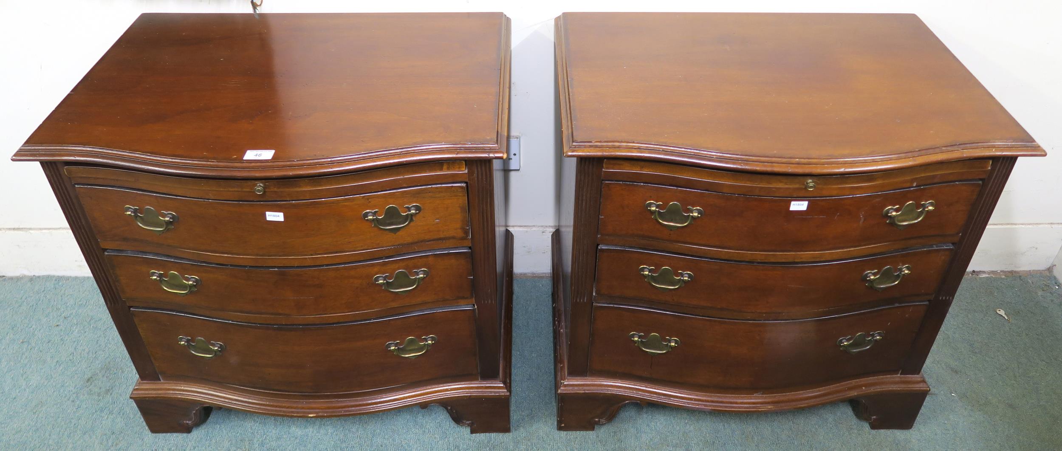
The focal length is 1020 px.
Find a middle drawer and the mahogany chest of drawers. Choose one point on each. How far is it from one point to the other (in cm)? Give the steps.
Middle drawer: at (293, 288), depth ≈ 175.5 cm
Mahogany chest of drawers: at (298, 209), depth ≈ 163.7 cm
Offset in the image plane ≈ 13.9 cm
Depth offset = 175.5 - 163.7 = 11.8 cm
Distance = √(offset in the image plane² + depth offset²) = √(13.9² + 11.8²) = 18.2 cm
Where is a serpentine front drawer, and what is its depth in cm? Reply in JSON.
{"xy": [281, 225], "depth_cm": 166.0}
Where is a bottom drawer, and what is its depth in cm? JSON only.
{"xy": [311, 351], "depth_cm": 187.2}
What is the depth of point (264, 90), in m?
1.732
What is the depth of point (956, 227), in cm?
172.8
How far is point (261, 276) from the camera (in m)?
1.734
